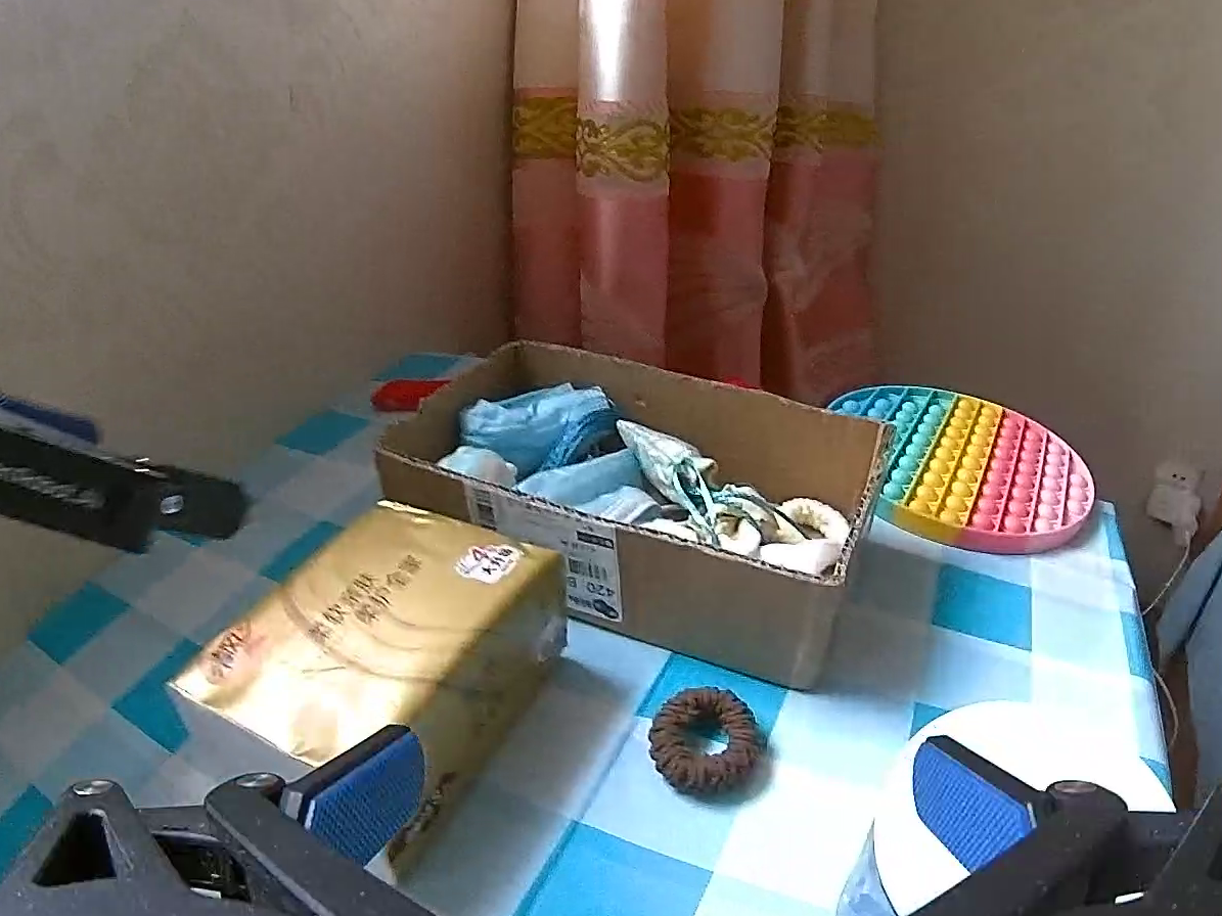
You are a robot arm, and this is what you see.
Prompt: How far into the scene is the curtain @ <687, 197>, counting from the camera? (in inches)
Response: 24.4 inches

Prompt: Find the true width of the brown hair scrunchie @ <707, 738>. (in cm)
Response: 4.7 centimetres

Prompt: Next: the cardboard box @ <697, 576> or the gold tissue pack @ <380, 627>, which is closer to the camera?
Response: The gold tissue pack

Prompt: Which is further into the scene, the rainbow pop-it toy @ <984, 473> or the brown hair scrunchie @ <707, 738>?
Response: The rainbow pop-it toy

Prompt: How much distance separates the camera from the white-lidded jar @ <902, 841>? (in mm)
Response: 190 millimetres

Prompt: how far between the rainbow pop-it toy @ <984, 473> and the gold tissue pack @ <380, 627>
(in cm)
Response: 38.4 centimetres

